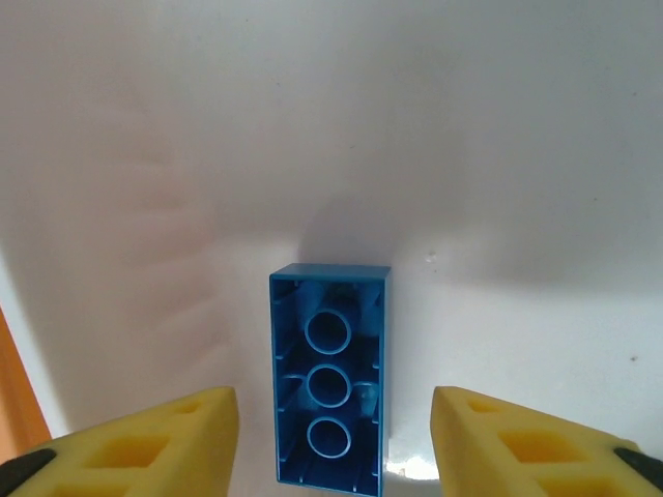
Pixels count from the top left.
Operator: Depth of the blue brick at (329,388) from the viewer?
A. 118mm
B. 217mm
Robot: A. 118mm
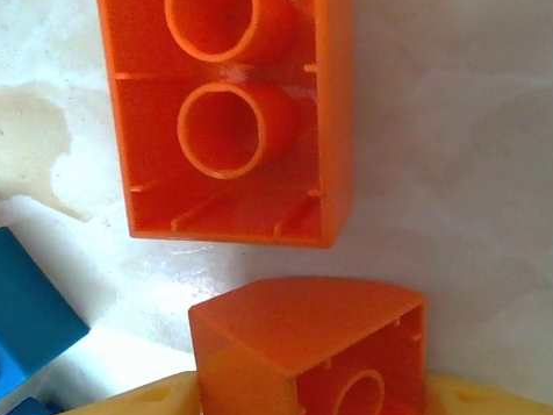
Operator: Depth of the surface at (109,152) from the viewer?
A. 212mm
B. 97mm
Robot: B. 97mm
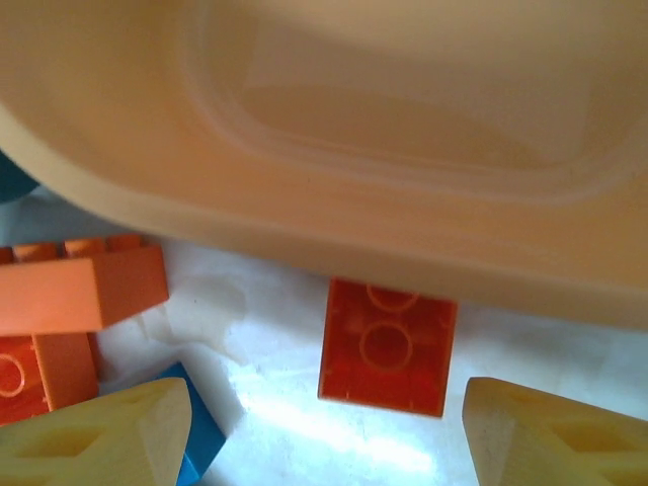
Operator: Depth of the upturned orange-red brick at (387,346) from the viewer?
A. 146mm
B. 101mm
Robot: B. 101mm
